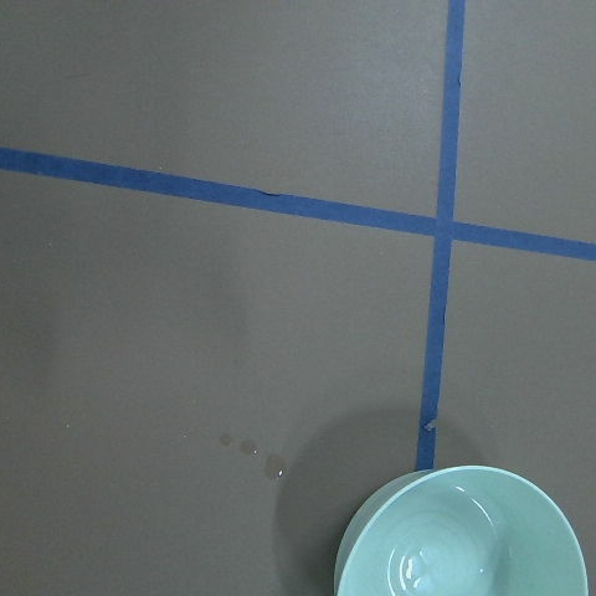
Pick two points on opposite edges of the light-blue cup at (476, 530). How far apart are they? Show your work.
Actual size ≈ 10.4 cm
Endpoints: (347, 530), (573, 530)
Size in pixels = 573 - 347 = 226 px
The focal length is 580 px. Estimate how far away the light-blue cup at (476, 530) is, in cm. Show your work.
Depth = focal length × actual size / size in pixels = 580 × 10.4 / 226 = 26.7 cm
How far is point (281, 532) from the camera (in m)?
0.280
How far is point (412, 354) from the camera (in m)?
0.301
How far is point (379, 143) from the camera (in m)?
0.305
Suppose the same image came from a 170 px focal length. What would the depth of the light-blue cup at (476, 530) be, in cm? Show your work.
Depth = focal length × actual size / size in pixels = 170 × 10.4 / 226 = 7.8 cm
